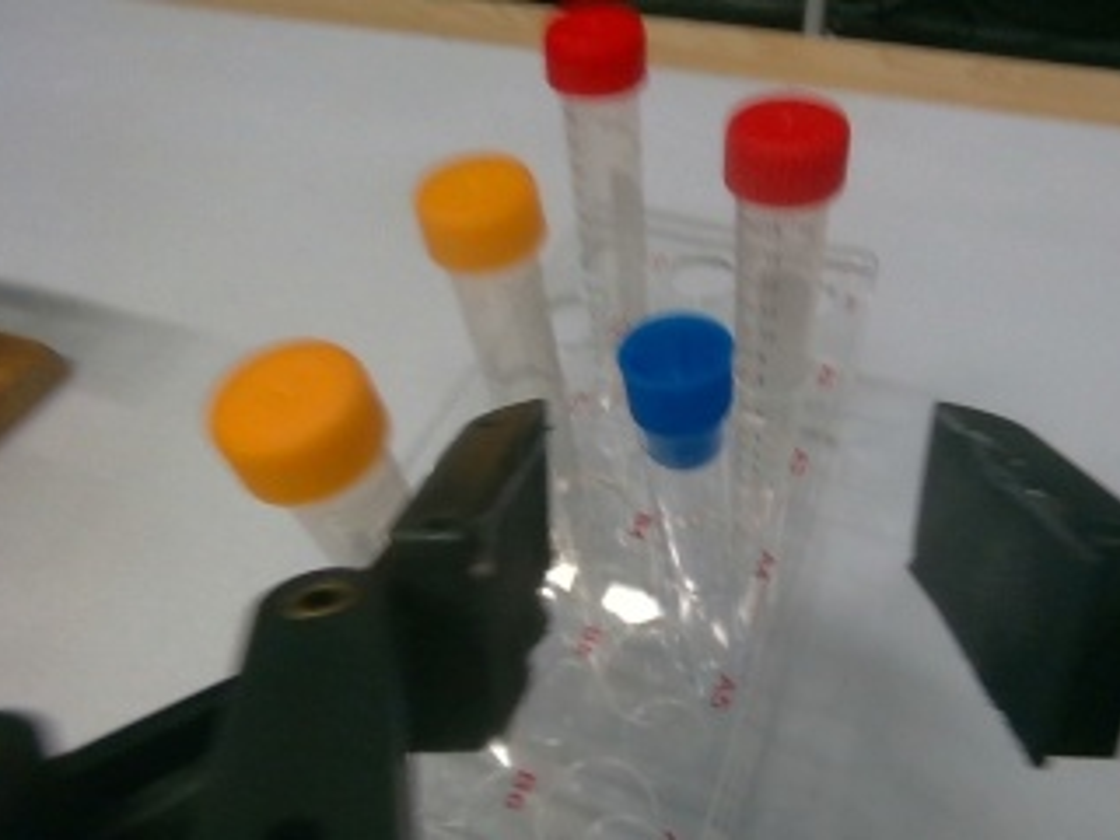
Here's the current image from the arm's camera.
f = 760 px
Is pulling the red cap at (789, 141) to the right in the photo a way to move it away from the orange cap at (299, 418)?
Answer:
Yes.
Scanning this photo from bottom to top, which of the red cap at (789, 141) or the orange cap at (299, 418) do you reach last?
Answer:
The red cap.
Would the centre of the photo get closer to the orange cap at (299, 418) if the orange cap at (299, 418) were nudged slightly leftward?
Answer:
No.
